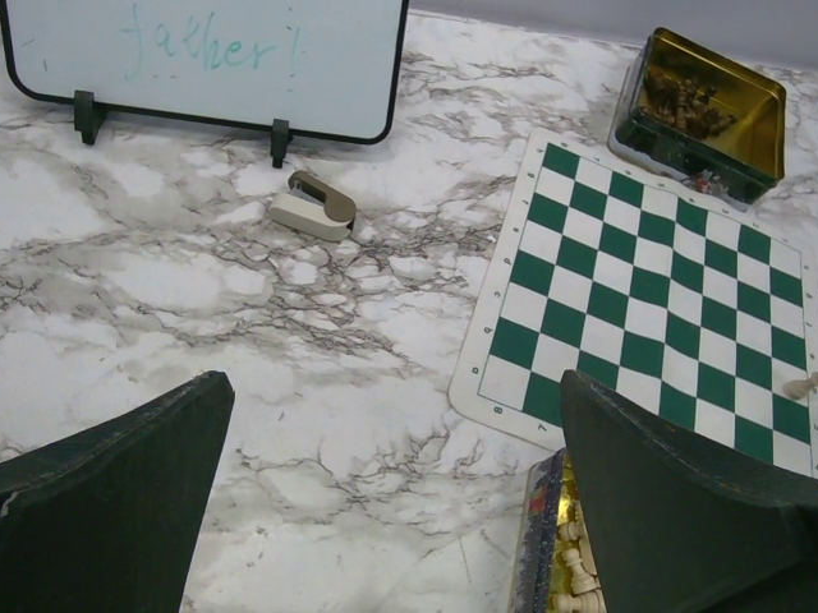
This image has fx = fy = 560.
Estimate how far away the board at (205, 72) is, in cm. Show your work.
True span ≈ 29.9 cm
Edges: (9, 72), (398, 72)
Span in pixels = 398 - 9 = 389 px
Depth = focal length · true span / span in pixels = 560 · 29.9 / 389 = 43.0 cm
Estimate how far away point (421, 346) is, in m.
0.433
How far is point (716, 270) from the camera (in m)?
0.544
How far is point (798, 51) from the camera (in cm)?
75.3
